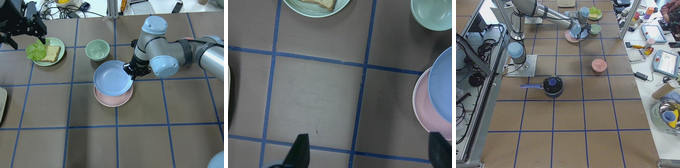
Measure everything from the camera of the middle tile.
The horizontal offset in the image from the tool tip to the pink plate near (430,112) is 8 in to the right.
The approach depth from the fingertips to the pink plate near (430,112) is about 14 in.
